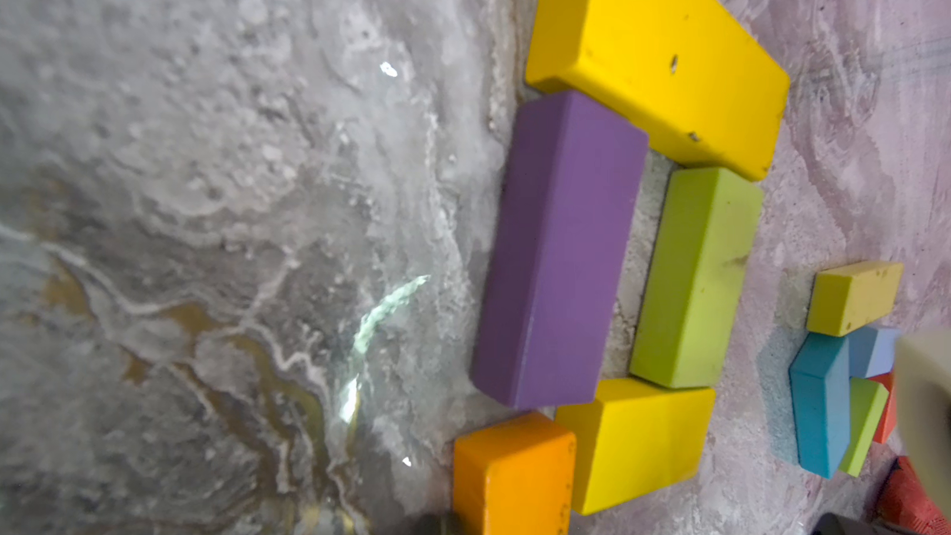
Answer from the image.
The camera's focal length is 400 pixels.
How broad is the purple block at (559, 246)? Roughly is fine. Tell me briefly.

About 3 cm, judging by the image.

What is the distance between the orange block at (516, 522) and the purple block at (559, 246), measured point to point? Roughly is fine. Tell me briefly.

Roughly 6 cm in a straight line.

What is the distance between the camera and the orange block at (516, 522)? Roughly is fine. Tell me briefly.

The camera is 9 cm from the orange block at (516, 522).

